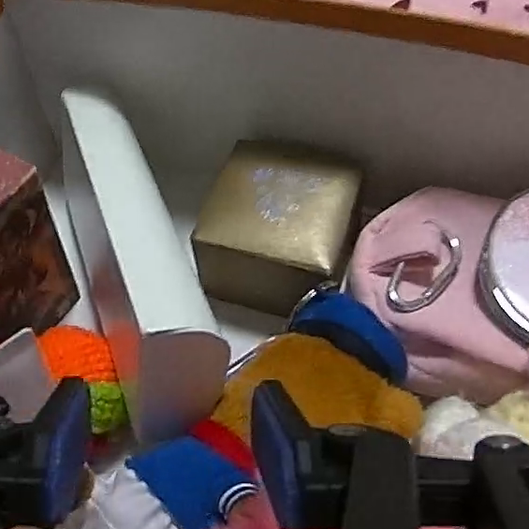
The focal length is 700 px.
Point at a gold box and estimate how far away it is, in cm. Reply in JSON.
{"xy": [271, 235], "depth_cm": 27.3}
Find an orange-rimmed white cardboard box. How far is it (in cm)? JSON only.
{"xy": [427, 99], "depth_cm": 26.0}
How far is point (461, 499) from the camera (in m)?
0.088
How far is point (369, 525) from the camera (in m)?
0.072
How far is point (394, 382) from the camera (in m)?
0.225
